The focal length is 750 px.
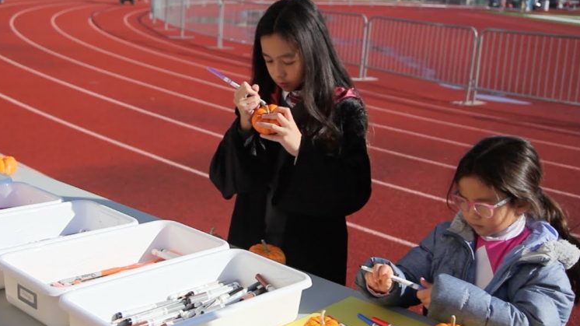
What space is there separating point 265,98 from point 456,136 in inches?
275

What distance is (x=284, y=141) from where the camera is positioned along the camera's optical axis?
237 centimetres

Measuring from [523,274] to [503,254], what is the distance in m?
0.13

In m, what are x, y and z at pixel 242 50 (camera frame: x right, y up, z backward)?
(-1.13, 2.70, -17.84)

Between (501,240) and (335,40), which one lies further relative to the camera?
(335,40)

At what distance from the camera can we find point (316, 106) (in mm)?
2477

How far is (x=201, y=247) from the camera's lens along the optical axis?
222cm

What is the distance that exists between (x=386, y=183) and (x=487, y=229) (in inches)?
190

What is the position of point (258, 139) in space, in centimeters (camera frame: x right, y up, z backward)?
(-11, 8, -258)

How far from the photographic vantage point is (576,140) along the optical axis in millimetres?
9796

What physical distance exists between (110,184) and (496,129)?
557 centimetres

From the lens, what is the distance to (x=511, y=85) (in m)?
14.4

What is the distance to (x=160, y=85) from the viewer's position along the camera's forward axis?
38.5 ft

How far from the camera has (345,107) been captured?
2.54 metres

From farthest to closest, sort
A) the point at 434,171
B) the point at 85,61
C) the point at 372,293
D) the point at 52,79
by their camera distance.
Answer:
the point at 85,61 > the point at 52,79 > the point at 434,171 > the point at 372,293

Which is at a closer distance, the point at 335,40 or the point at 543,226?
the point at 543,226

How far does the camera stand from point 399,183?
7.05 metres

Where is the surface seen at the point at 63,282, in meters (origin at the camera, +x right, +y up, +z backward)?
(-0.62, -0.32, -2.03)

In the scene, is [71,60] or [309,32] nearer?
[309,32]

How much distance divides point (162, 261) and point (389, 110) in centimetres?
899

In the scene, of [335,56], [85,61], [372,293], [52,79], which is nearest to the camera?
[372,293]

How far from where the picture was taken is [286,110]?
7.57 feet

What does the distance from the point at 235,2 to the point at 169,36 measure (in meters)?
1.94
